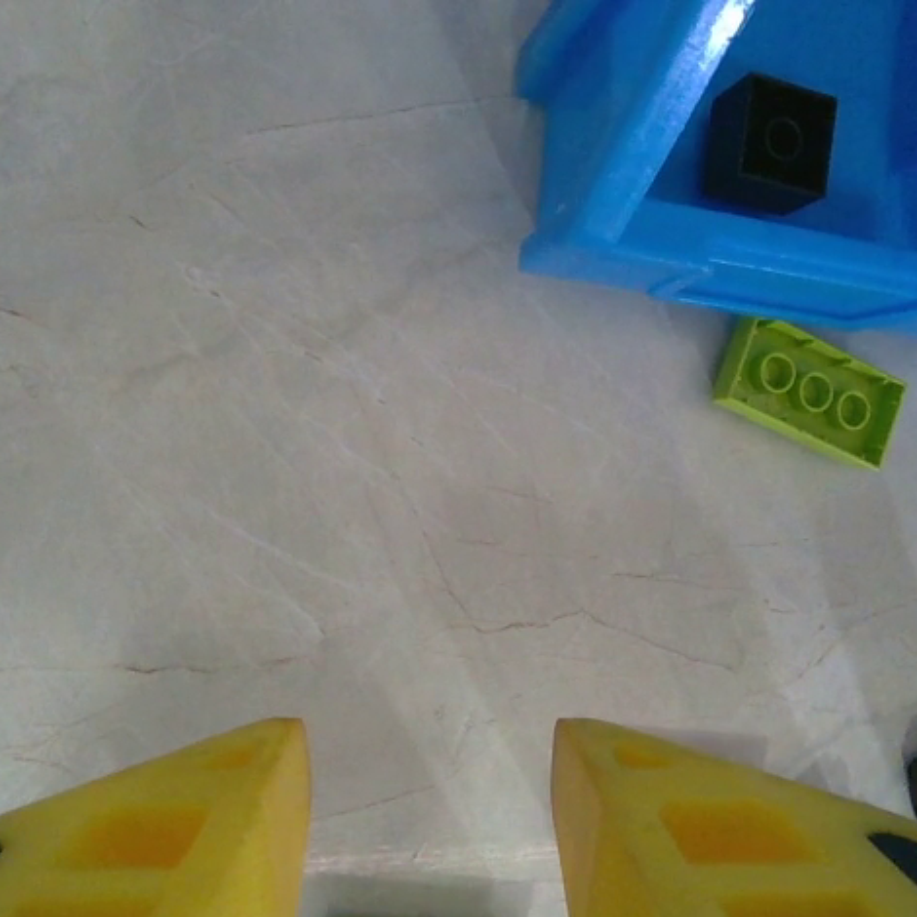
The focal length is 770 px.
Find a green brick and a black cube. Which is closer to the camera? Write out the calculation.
Green brick: pixel (783, 379), depth ≈ 25.1 cm
Black cube: pixel (771, 131), depth ≈ 22.8 cm
Compare the depths: 22.8 < 25.1
Closer to the camera: black cube
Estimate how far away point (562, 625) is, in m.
0.242
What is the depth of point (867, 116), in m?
0.262
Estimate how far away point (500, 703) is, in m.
0.237
